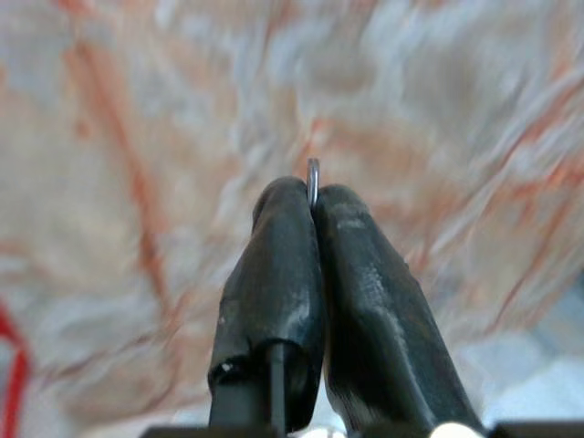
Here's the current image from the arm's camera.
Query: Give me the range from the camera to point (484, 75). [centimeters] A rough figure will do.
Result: 34 cm
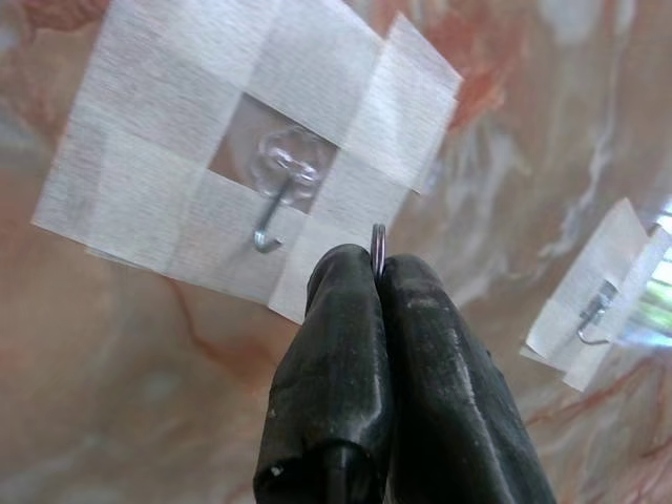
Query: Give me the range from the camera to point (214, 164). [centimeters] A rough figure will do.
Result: 11 cm
